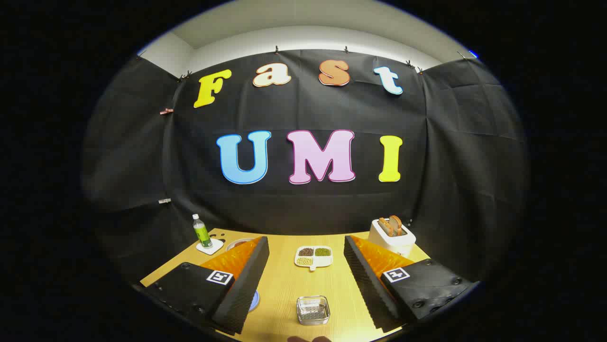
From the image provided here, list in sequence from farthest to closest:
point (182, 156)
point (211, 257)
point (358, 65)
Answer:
point (182, 156)
point (358, 65)
point (211, 257)

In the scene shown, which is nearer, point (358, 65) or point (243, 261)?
point (243, 261)

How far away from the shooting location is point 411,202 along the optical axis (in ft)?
2.743

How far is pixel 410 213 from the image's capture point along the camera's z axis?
2.786ft

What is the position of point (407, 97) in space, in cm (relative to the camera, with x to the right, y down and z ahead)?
(65.6, -60.4, 73.2)

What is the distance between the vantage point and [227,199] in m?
0.831

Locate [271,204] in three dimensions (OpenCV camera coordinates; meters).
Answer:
(-0.196, 0.175, 0.832)

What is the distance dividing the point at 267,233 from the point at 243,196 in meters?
0.291

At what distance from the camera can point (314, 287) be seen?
387 millimetres

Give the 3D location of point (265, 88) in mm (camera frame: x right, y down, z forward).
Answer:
(-240, -581, 730)

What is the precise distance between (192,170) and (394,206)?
1304 mm

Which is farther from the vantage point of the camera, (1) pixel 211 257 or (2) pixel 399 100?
(2) pixel 399 100

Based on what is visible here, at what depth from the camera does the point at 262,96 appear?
0.738m

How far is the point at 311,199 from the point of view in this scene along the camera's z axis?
82.6 cm

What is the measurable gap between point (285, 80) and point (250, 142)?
1.518 ft

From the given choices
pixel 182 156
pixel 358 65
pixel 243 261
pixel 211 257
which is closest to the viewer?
pixel 243 261

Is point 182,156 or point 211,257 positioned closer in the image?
point 211,257

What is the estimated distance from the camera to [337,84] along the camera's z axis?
72.7cm

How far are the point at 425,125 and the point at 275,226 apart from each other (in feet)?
3.977

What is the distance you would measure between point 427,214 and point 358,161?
67.2 cm

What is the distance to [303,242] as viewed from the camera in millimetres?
735

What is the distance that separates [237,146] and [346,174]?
617 mm

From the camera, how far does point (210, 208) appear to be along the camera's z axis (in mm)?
844
